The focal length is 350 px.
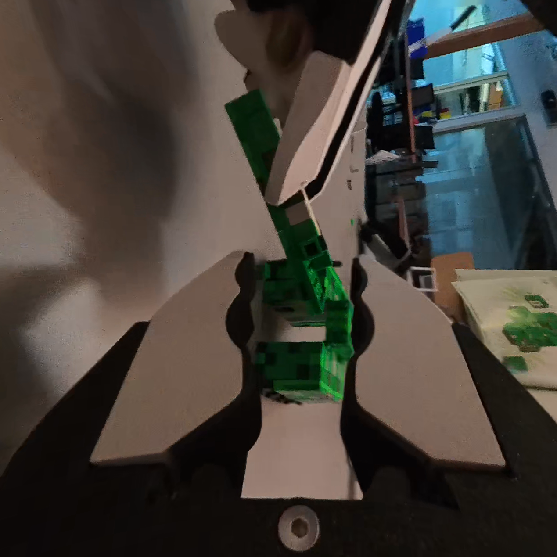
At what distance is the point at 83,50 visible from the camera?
5.56 inches

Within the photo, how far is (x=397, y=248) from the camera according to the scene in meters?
0.67

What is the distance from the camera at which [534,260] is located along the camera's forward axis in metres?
4.08

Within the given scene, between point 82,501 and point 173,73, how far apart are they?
0.20 metres

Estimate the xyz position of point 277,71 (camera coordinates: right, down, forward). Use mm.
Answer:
(1, -78, 136)

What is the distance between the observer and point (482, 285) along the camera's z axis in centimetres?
52.1

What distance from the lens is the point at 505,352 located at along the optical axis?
0.45 meters

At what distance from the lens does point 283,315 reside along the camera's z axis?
0.956 ft

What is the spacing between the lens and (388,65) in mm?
3608

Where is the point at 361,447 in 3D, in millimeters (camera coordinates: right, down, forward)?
(18, 35, 71)

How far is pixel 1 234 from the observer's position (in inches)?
4.35

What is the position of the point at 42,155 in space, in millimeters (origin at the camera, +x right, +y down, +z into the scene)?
(-77, -40, 124)

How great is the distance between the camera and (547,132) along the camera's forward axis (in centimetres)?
470.5

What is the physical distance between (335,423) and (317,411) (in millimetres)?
72
